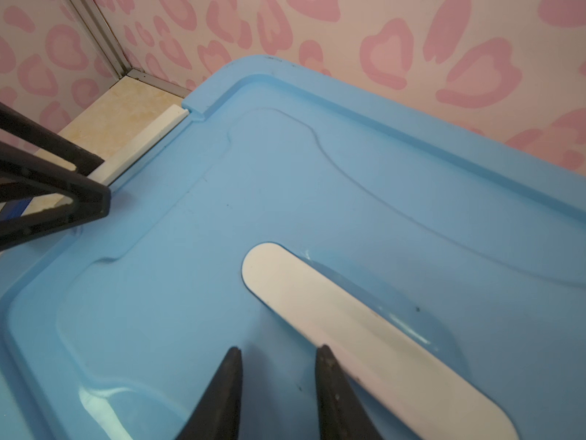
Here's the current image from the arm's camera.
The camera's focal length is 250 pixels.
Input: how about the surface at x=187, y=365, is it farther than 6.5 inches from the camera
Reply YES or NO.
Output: NO
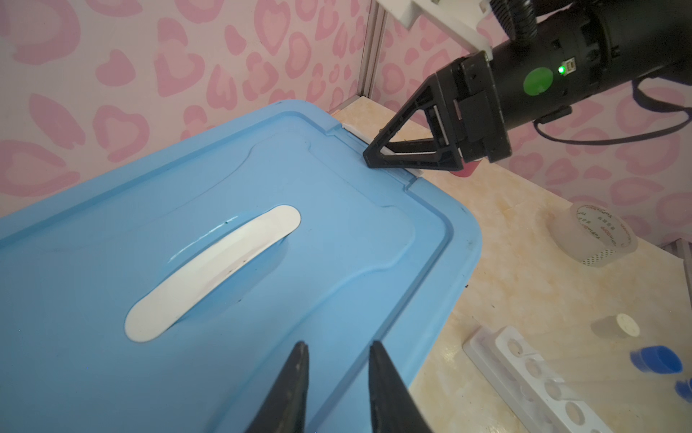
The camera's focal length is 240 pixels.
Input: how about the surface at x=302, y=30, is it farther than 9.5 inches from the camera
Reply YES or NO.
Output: YES
